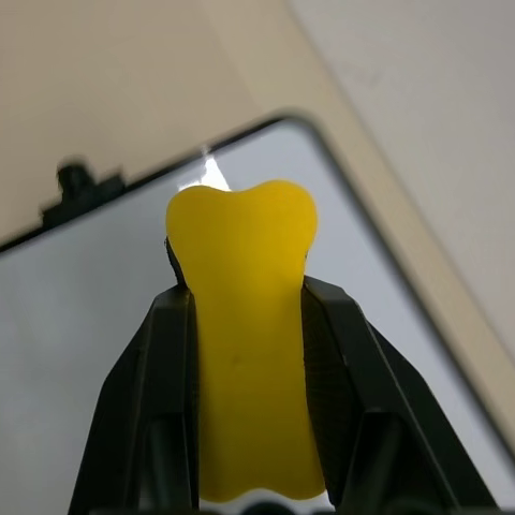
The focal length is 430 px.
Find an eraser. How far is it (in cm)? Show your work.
Location: (244, 353)
Edge pixels: (240, 191), (248, 490)
Size in pixels = √((248 − 240)² + (490 − 191)²) = 299 px
Real size ≈ 6.3 cm
Depth = focal length × real size ÷ size in pixels = 430 × 6.3 ÷ 299 = 9.1 cm
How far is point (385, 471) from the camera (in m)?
0.065
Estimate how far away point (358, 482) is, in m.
0.067
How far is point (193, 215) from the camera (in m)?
0.095
